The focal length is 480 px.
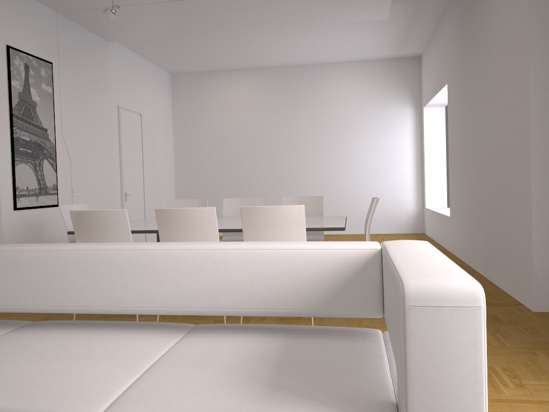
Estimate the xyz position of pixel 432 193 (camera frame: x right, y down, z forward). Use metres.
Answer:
(3.07, -0.04, 9.21)

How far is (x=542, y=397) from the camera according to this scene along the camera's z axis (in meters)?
2.33

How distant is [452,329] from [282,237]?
2.45m

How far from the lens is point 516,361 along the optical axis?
2784 mm

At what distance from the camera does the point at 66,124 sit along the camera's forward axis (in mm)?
6145

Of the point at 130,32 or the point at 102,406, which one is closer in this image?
the point at 102,406

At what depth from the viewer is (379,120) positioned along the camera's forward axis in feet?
31.3

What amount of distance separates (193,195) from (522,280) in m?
7.33

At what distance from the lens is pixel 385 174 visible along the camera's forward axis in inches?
377

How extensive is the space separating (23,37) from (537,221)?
554cm

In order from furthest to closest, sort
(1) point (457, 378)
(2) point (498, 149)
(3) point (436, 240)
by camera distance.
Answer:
(3) point (436, 240), (2) point (498, 149), (1) point (457, 378)

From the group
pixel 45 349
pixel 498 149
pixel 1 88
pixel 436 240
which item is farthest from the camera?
pixel 436 240

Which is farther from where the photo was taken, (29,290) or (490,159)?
(490,159)

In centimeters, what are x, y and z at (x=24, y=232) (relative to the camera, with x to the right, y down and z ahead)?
(-279, 40, 530)

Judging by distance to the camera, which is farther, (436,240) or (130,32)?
(436,240)

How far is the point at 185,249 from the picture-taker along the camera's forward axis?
1837 mm

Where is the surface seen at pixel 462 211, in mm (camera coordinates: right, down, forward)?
(2433, 195, 6155)

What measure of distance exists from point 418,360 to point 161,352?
92cm

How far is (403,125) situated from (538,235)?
5.99m

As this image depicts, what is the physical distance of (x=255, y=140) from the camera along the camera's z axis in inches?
393

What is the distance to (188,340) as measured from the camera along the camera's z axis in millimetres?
1741

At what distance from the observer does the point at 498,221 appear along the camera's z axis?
15.2 ft

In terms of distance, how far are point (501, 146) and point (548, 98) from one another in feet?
2.73
